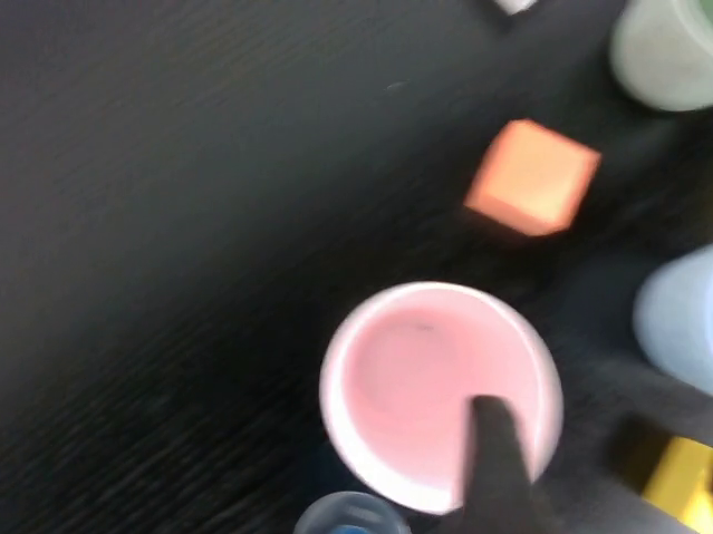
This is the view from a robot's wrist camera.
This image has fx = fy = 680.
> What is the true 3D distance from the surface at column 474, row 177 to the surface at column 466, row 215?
Approximately 2.0 centimetres.
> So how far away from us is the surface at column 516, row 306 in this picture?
Maybe 33.7 centimetres.
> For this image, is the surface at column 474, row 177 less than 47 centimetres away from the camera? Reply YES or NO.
YES
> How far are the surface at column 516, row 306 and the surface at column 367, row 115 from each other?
Best guess: 12.2 centimetres.
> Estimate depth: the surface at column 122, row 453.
Approximately 32.1 centimetres.
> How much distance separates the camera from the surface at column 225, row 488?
I'd say 32.0 centimetres.
